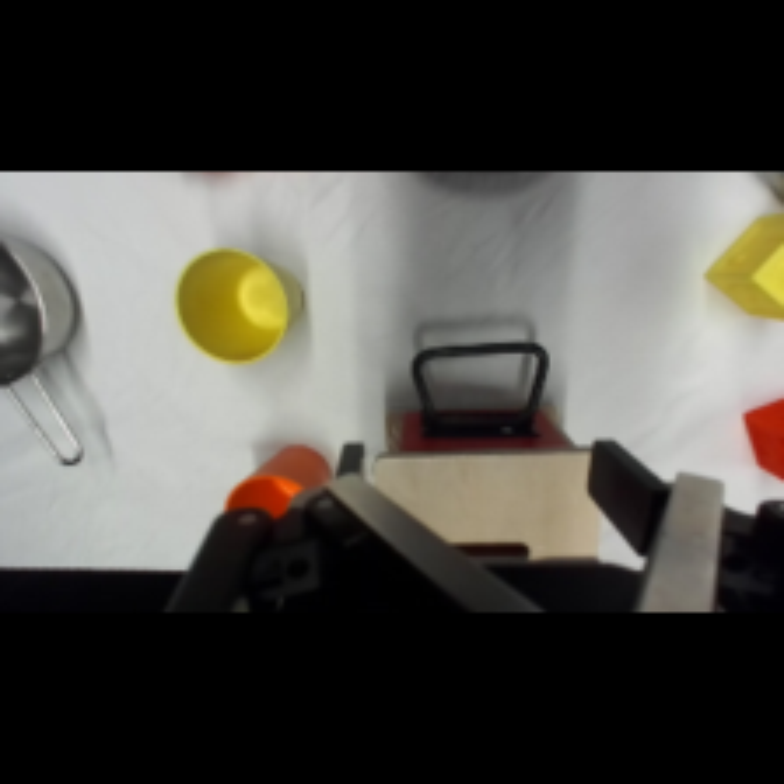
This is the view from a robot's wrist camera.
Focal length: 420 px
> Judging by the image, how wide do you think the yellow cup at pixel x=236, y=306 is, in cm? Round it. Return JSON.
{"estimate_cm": 9}
